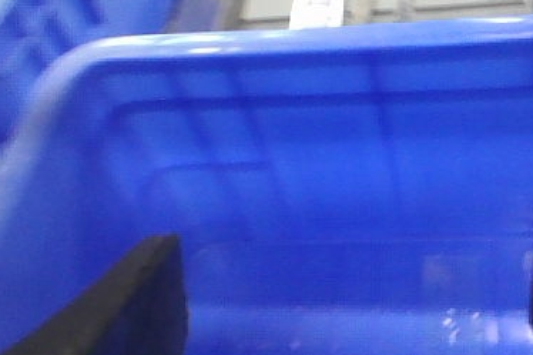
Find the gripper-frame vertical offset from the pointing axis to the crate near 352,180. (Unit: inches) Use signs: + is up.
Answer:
-4.1
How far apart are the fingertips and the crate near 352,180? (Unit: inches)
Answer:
10.0
